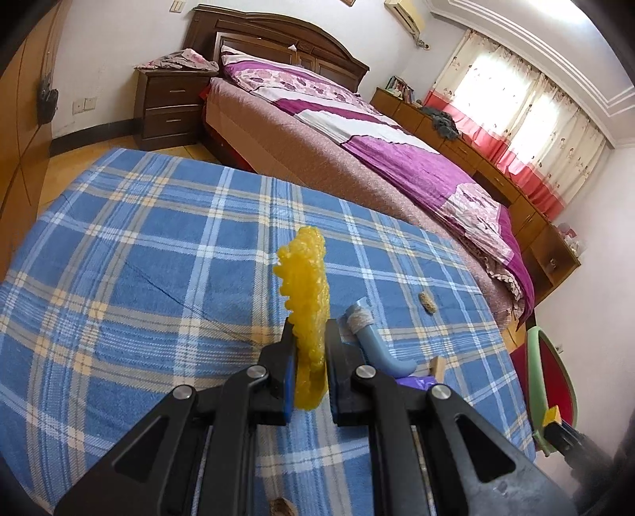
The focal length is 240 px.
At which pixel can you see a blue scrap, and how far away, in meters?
(373, 341), 0.167 meters

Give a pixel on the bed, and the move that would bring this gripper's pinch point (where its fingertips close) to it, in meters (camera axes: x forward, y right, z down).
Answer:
(397, 167), offset (0.655, 0.293, -0.373)

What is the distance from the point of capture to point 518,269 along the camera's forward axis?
0.581 meters

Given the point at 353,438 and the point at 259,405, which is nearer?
the point at 259,405

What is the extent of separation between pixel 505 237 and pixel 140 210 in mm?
1214

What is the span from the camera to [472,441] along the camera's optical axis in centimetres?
4.4

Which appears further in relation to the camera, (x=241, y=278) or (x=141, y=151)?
(x=141, y=151)

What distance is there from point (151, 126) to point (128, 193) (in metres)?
1.353

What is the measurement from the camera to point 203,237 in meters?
0.185

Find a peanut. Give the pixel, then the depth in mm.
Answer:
(428, 302), 242 mm

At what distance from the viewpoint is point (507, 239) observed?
0.845 m

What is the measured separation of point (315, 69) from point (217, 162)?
1.437 metres

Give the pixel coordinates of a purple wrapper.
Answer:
[417,384]

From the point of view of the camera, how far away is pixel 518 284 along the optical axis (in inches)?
22.39

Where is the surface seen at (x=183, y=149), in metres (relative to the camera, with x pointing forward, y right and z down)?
(1.261, -0.830, -0.716)

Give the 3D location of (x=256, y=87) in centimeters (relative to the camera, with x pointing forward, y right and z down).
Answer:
(106.4, -32.3, -96.2)

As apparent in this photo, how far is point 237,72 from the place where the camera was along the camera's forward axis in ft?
3.607

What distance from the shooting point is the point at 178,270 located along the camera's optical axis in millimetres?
156

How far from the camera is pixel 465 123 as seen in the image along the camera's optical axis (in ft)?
7.917

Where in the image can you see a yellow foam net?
(306,286)

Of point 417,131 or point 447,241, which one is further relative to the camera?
point 417,131

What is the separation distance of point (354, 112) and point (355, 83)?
133.6cm

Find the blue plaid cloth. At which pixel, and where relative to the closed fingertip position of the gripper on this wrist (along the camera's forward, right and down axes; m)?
(119, 258), offset (0.007, -0.143, -0.038)
